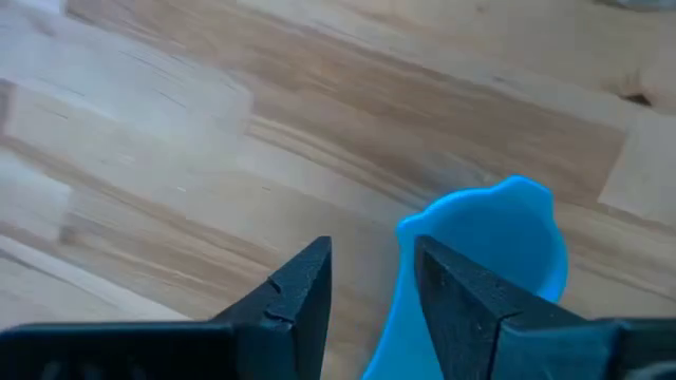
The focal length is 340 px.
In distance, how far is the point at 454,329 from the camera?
77mm

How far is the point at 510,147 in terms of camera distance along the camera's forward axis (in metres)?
0.16

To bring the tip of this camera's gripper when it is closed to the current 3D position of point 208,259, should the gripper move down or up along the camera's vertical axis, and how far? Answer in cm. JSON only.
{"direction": "down", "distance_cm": 1.9}

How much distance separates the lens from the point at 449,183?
0.542 feet

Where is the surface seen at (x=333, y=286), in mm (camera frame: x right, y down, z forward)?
(-6, 50, 178)

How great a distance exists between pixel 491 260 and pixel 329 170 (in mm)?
85

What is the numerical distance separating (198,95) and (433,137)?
4.90 inches

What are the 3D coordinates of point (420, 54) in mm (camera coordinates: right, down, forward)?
(37, -65, 163)

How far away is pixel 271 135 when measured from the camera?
0.579ft

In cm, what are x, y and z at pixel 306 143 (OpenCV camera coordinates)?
(-1.9, -2.4, 17.4)

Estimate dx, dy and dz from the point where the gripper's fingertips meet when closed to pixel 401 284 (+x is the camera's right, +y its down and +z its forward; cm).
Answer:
(1.4, 2.1, 3.4)

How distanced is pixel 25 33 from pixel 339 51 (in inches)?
7.18

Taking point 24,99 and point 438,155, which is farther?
point 24,99

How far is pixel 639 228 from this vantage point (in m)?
0.15

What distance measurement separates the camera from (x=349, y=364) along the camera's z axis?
17.9cm

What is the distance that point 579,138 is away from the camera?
0.15 metres

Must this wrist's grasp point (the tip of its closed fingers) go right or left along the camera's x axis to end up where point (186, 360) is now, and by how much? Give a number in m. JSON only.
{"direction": "left", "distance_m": 0.027}

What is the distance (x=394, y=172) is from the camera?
6.64 inches

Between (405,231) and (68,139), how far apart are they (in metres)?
0.20

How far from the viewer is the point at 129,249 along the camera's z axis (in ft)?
0.64

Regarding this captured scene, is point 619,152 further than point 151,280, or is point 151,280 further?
point 151,280

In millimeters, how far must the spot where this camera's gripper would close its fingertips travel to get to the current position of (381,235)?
63

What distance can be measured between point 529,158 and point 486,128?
25 millimetres

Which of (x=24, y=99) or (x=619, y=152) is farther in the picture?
(x=24, y=99)

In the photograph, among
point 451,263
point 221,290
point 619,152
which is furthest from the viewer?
point 221,290

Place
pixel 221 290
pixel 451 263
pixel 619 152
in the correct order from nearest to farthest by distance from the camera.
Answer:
1. pixel 451 263
2. pixel 619 152
3. pixel 221 290

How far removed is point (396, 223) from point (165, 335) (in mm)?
143
